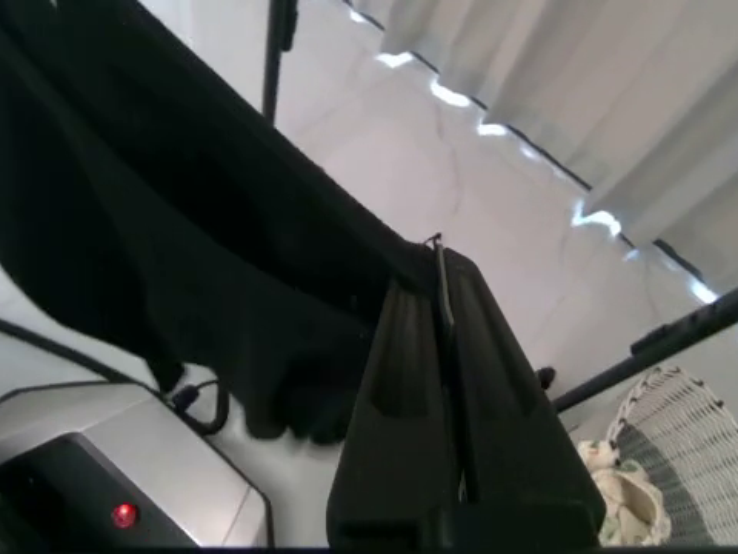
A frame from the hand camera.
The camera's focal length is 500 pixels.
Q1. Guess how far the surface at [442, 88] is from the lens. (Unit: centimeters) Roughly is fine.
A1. around 151 cm

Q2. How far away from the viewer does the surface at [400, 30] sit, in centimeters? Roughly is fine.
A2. around 142 cm

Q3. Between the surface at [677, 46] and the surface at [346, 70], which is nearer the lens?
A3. the surface at [677, 46]

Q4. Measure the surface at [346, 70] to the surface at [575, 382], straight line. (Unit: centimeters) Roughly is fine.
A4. around 106 cm

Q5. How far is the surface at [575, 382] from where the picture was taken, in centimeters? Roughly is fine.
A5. around 115 cm

